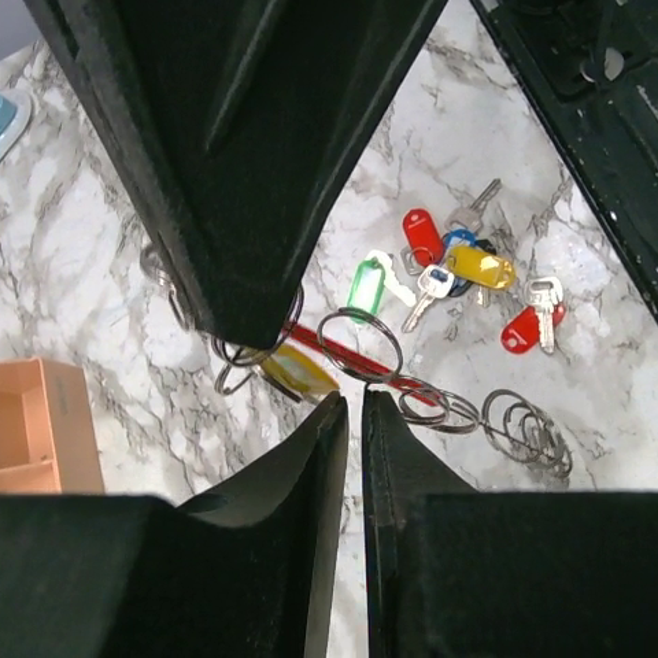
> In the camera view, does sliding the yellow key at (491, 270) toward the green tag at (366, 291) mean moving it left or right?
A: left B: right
A
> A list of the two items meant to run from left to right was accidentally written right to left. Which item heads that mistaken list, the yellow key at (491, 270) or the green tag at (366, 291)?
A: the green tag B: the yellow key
B
